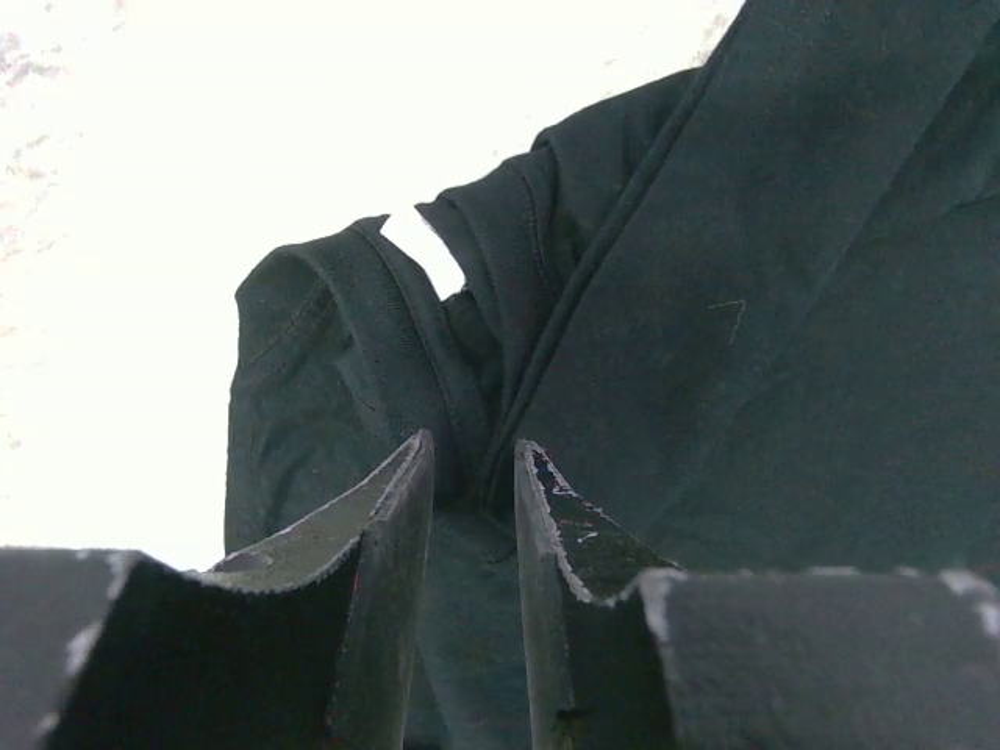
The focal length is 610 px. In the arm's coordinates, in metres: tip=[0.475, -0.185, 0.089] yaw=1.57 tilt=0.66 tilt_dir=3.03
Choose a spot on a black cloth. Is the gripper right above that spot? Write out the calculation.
Black cloth: at (727, 300)
Going straight down, the gripper lands at: (469, 409)
Offset right in the image ≈ 0.080 m
Offset up in the image ≈ 0.033 m
Image right, in the arm's axes = (cos(yaw), sin(yaw)) = (cos(1.57), sin(1.57)) = (0.001, 1.000)
Image up, in the arm's axes = (-sin(yaw), cos(yaw)) = (-1.000, 0.001)
Move = offset right × image right + offset up × image up = 0.080 × (0.001, 1.000) + 0.033 × (-1.000, 0.001) = (-0.033, 0.080) m
Goal = tip + move = (0.475, -0.185) + (-0.033, 0.080) = (0.442, -0.105) m
Length of the move = √((-0.033)² + 0.080²) = 0.087 m
Lined up (within 0.02 m)? 0.087 ≥ 0.02, so no
